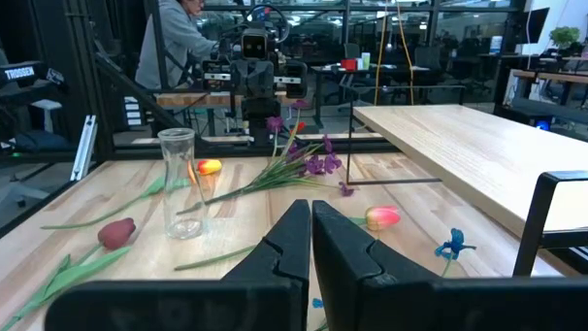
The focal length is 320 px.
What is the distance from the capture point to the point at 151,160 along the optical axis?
71.2cm

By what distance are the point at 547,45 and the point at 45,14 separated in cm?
478.9

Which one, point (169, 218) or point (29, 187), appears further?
point (29, 187)

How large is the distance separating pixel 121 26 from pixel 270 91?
3.141 metres

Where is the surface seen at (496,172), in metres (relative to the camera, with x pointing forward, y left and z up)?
(0.272, -0.173, -0.006)

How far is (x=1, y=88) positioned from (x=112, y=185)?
39.1 centimetres

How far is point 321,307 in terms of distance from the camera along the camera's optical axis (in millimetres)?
319

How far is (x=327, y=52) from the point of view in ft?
14.179

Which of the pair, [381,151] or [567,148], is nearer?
[567,148]

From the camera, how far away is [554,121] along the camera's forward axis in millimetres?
2998

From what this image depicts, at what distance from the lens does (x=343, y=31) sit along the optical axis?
14.040ft

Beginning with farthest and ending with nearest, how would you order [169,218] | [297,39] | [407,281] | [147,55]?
[297,39] > [147,55] > [169,218] > [407,281]

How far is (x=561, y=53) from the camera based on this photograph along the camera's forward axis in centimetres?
300.8

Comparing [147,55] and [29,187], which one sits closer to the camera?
[147,55]

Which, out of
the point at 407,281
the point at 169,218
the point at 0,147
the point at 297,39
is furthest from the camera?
the point at 297,39

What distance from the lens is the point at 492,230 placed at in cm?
45.2

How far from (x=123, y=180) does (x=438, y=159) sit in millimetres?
558

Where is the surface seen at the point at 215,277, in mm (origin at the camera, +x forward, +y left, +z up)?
(357, 89, -126)

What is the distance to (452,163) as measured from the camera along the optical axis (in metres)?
0.289

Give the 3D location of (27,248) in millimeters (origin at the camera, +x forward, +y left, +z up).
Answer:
(398, 344, -107)

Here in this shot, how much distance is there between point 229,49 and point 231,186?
25.6 centimetres

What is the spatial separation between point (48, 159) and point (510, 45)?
4255 mm

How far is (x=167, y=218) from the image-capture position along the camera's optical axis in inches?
16.75
